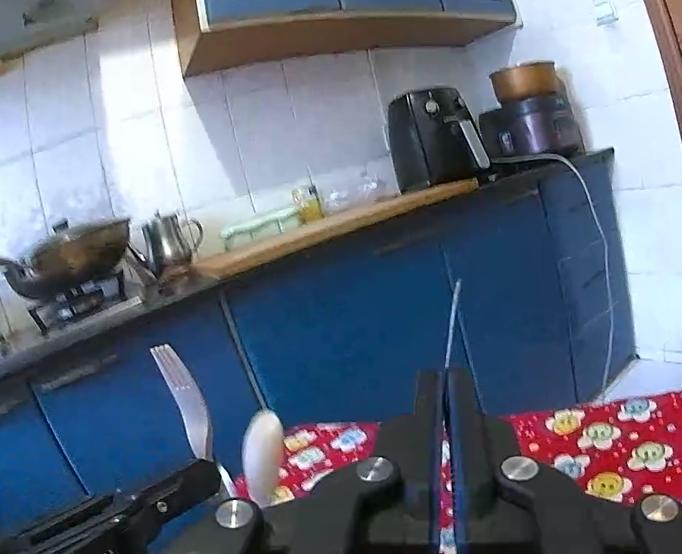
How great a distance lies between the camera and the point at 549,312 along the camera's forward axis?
114.0 cm

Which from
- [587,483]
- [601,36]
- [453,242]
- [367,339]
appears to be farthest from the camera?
[601,36]

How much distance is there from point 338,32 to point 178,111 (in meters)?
0.504

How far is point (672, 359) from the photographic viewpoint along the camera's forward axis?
126.6 centimetres

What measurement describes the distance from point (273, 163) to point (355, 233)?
1.843 ft

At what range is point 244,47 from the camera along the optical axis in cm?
109.7

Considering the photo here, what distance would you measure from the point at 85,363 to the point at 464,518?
0.731 metres

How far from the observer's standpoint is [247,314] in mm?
772

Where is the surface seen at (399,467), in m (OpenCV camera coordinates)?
(0.010, 0.038, 0.084)

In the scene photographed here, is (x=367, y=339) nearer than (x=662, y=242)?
Yes

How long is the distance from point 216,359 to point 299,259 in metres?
0.231

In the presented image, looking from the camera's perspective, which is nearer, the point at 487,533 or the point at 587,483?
the point at 487,533

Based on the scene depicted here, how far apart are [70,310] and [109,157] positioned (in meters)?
0.476

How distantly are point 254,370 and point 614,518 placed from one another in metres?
0.756

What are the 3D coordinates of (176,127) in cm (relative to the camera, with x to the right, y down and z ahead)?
(-47.9, -40.6, 117.5)

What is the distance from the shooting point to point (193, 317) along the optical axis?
28.70 inches

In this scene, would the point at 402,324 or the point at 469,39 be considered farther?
the point at 469,39

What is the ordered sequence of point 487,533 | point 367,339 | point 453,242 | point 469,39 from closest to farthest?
point 487,533 → point 367,339 → point 453,242 → point 469,39

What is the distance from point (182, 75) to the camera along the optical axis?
45.69 inches

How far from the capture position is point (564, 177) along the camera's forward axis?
115.7cm

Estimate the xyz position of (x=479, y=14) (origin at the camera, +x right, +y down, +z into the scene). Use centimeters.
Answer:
(41.5, -86.6, 125.8)

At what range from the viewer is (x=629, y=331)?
1363 millimetres

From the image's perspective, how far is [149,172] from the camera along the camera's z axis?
1.150 metres
